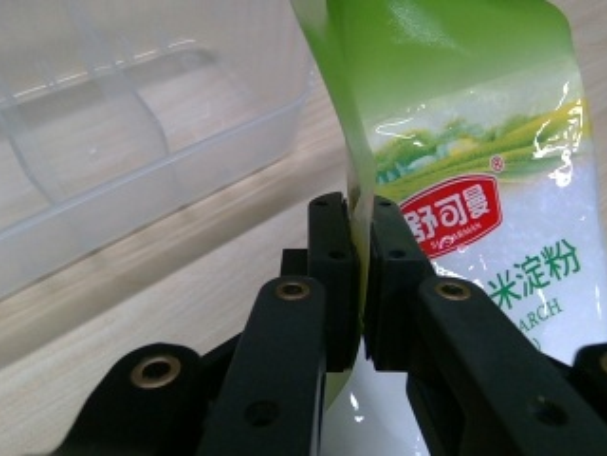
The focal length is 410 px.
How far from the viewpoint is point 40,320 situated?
0.196 meters

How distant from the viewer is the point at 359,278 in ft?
0.293

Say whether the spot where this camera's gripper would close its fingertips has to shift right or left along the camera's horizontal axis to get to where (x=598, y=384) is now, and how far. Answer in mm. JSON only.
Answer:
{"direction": "right", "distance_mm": 27}

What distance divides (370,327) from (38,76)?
27.1 cm

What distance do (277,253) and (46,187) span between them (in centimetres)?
13.5

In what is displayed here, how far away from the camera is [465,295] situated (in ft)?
0.241

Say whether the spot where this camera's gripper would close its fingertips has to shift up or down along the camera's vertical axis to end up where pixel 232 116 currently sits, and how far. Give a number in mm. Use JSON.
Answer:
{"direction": "up", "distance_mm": 81}

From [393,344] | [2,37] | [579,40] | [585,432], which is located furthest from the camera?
[579,40]

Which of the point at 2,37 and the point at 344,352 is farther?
the point at 2,37

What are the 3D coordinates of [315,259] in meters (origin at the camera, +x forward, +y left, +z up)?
(0.084, -0.003, -0.006)

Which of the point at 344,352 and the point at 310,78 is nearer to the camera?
the point at 344,352

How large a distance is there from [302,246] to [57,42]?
0.626 feet

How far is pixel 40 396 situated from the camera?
179 mm

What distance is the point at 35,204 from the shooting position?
0.229 metres

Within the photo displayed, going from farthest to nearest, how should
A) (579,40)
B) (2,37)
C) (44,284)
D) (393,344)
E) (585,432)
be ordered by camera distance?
(579,40), (2,37), (44,284), (393,344), (585,432)

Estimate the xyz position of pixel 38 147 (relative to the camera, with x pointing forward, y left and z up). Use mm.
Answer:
(247, 155, 47)

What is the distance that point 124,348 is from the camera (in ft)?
0.629

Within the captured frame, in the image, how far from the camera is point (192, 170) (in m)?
0.203

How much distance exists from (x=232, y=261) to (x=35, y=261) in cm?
8.8

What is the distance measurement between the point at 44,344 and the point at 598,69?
43.8cm

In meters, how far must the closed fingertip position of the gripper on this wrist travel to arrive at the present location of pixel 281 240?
0.118

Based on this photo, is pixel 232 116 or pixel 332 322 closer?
pixel 332 322

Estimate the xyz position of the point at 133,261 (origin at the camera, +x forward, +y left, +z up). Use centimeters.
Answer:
(21.5, 8.7, -1.7)

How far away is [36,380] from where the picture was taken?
18.2 centimetres

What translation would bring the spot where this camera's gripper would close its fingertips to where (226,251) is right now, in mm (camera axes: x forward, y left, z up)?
(109, 55, -5)

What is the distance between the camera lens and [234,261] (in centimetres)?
21.9

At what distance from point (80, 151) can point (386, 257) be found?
0.751 ft
